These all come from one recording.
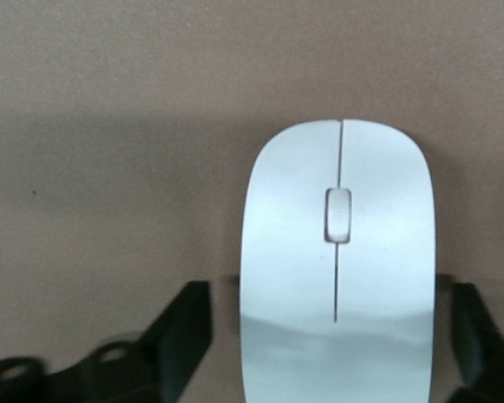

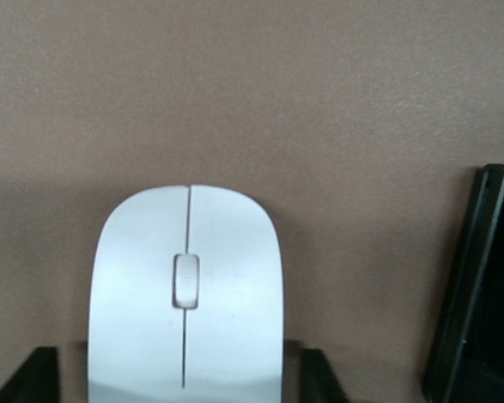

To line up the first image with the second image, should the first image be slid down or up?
down
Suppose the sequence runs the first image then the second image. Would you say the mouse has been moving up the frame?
no
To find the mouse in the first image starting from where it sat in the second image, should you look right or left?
right
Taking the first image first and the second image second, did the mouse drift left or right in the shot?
left
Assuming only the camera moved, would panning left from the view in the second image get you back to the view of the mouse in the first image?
yes
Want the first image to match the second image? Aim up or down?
up
